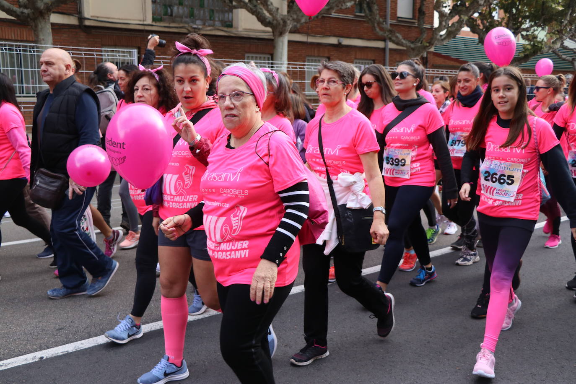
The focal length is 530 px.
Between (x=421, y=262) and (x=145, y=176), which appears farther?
(x=421, y=262)

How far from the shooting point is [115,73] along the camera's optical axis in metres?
7.26

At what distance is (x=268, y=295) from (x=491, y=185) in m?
2.14

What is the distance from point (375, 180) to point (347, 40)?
66.0 feet

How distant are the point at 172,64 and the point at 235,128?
1012 millimetres

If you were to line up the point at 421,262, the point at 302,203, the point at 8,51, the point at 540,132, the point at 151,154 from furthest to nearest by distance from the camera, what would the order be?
the point at 8,51 → the point at 421,262 → the point at 540,132 → the point at 151,154 → the point at 302,203

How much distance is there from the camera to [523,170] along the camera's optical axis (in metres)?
3.65

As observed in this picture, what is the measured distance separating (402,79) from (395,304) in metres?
1.99

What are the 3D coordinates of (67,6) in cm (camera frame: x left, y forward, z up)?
(669, 1606, 565)

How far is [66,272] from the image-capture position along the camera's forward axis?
4.79 metres

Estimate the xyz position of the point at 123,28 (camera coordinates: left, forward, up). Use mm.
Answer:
(5346, 17188, 5305)

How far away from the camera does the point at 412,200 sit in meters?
4.52

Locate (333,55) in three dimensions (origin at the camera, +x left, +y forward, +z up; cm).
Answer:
(-194, 2233, 576)

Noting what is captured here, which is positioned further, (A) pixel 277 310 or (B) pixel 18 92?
(B) pixel 18 92

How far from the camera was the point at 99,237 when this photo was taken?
702cm

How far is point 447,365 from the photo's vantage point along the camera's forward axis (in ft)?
11.7

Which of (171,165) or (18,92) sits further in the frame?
(18,92)

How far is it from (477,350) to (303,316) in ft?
4.34

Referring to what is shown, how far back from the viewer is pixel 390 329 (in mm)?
3936

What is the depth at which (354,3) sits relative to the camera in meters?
16.6

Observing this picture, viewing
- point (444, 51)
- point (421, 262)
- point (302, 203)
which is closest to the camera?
point (302, 203)

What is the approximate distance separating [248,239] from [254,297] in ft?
0.92

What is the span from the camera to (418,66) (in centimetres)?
481
